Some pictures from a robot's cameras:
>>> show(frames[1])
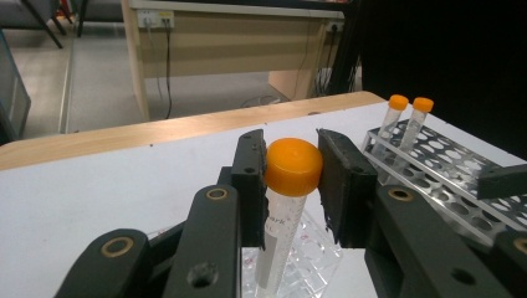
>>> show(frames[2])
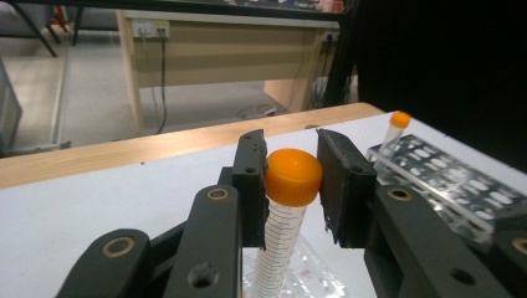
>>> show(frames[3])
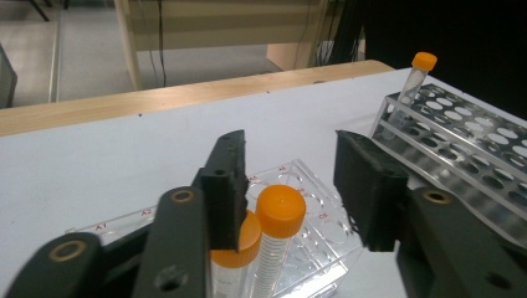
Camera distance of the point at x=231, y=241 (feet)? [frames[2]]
0.2 ft
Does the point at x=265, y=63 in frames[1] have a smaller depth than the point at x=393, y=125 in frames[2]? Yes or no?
no
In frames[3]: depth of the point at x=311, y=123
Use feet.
1.3 ft
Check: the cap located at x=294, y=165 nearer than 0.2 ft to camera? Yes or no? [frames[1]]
no
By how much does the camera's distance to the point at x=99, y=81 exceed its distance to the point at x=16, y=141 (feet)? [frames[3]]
5.0 ft
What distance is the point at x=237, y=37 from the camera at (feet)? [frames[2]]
5.1 ft
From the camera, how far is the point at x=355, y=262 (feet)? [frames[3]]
0.7 ft
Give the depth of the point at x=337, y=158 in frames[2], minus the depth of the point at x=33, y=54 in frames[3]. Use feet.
-6.3 ft
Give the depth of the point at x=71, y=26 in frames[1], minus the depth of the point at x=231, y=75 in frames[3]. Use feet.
4.3 ft
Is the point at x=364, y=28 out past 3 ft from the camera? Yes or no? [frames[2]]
yes
